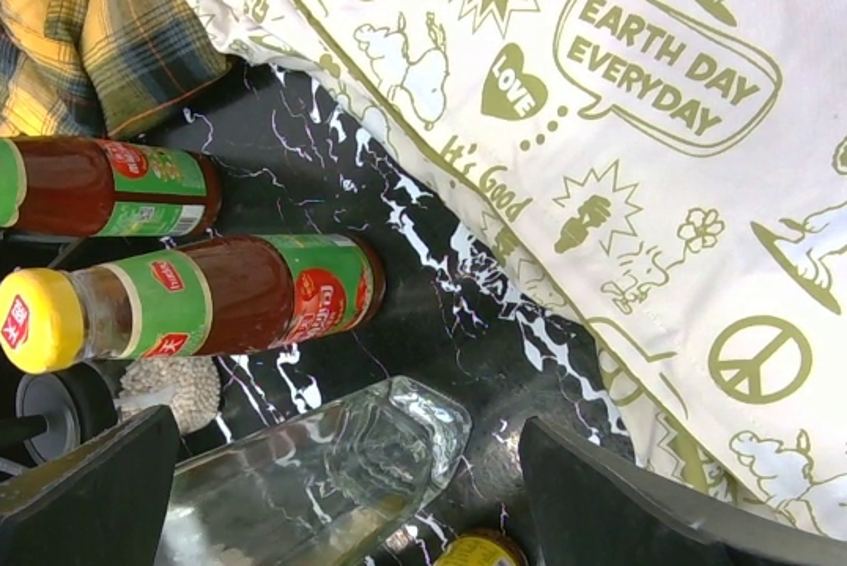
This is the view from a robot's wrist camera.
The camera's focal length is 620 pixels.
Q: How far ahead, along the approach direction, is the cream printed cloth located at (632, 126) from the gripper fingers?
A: 118 mm
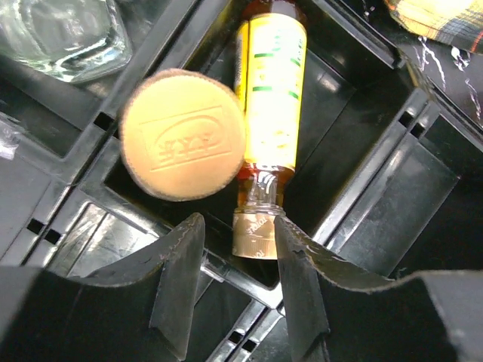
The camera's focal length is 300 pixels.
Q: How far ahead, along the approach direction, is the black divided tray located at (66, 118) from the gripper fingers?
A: 87 mm
